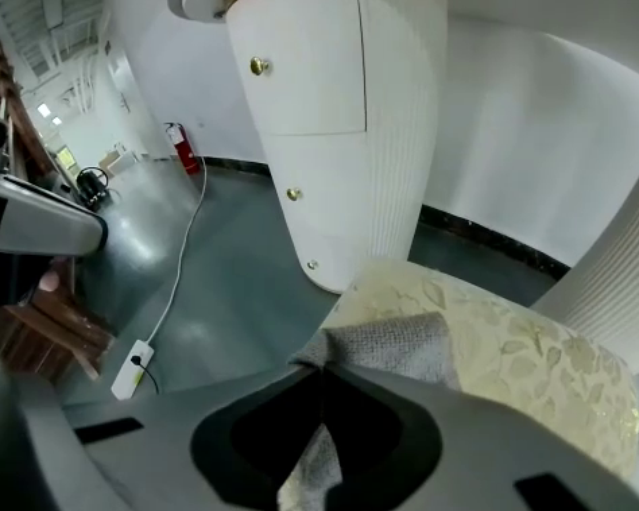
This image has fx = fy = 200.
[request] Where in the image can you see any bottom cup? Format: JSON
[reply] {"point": null}
[request] How far away does the white pedestal near <340, 101> sit from the point where this was shot? [centimeters] Format: JSON
[reply] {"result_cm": 24.0}
[request] Tell me the distance from the viewpoint to the cloth near <392, 347>. [centimeters] Format: JSON
[reply] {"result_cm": 10.8}
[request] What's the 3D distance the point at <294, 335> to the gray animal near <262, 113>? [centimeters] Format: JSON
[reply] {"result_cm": null}
[request] What is the depth value of the point at <312, 374>? [centimeters] Format: JSON
[reply] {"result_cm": 9.2}
[request] Tell me how far into the scene the point at <216, 212> sits, measured from the camera. [centimeters] Format: JSON
[reply] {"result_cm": 108.2}
